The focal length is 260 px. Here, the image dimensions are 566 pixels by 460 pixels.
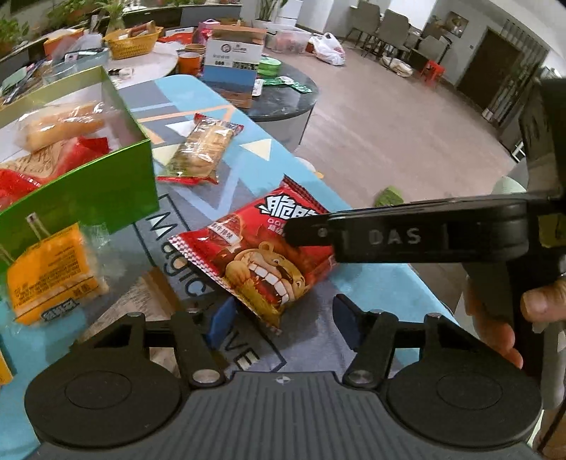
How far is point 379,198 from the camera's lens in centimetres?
111.7

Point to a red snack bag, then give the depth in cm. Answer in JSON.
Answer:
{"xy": [262, 255], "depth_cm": 16.0}

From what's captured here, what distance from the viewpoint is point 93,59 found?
1.521 ft

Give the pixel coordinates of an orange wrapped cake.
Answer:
(53, 272)

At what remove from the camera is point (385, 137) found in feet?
5.100

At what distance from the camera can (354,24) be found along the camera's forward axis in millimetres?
2903

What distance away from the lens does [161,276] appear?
0.164 metres

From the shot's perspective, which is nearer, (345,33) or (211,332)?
(211,332)

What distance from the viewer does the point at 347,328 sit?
11.1 cm

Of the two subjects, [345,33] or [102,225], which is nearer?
[102,225]

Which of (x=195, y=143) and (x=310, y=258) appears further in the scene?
(x=195, y=143)

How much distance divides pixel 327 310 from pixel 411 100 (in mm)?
2947

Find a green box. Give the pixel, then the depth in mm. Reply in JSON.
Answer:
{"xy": [81, 191], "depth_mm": 129}

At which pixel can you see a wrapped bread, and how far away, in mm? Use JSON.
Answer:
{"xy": [200, 150], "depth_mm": 214}

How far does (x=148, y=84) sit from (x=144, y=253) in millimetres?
303

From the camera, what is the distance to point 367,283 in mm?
202

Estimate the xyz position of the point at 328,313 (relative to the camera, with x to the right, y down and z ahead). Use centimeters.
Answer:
(3.2, 5.4, 17.9)

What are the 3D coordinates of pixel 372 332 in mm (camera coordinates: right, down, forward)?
(31, 32, 82)

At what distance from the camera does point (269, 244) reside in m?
0.166

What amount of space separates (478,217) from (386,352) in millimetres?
55

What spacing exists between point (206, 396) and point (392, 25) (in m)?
4.087
